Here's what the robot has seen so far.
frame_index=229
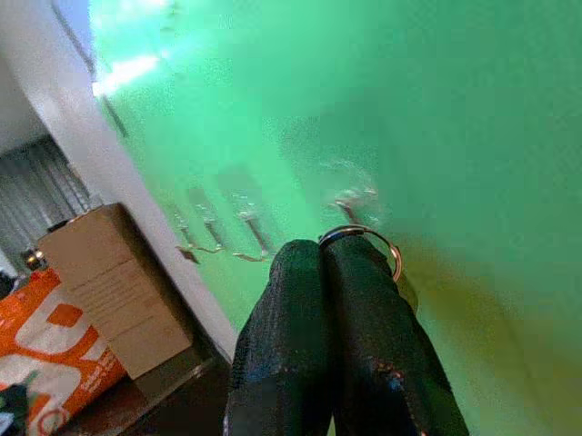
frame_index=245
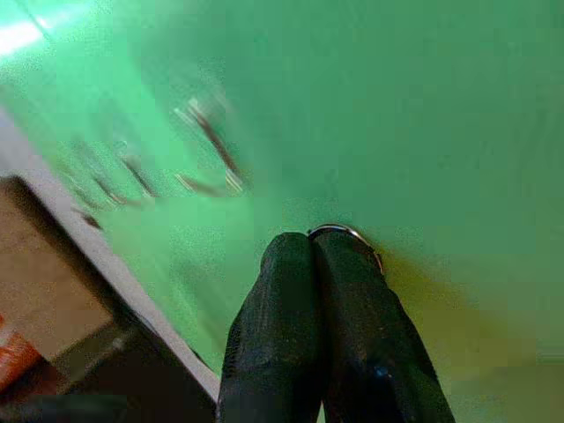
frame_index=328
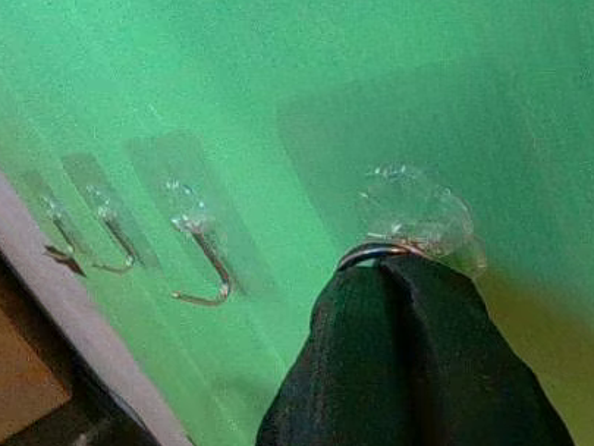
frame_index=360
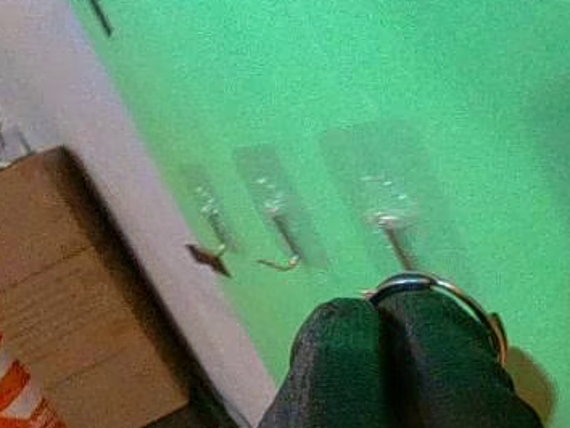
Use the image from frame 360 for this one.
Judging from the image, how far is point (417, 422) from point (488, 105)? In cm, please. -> 7.5cm.
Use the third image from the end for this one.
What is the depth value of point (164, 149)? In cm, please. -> 14.6cm.
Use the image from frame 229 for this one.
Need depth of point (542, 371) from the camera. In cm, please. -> 8.7cm.
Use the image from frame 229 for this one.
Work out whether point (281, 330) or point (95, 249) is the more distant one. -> Point (95, 249).
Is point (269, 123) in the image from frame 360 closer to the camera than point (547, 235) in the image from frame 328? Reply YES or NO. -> NO.
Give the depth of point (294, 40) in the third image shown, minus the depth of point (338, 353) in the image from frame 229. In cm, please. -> 3.2cm.
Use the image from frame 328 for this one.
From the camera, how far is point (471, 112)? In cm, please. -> 7.7cm.
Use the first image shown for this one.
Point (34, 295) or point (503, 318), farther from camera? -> Point (34, 295).
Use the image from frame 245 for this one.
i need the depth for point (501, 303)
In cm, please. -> 7.8cm.
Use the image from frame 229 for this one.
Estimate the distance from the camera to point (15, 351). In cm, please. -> 81.2cm.
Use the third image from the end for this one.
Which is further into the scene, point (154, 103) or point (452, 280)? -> Point (154, 103).
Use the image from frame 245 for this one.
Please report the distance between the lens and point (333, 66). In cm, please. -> 7.2cm.
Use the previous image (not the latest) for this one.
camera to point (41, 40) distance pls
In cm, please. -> 19.2cm.
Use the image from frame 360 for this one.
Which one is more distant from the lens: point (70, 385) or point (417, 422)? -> Point (70, 385).
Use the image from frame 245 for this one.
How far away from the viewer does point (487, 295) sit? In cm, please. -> 7.9cm.
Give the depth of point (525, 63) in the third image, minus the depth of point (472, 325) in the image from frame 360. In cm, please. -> -2.2cm.
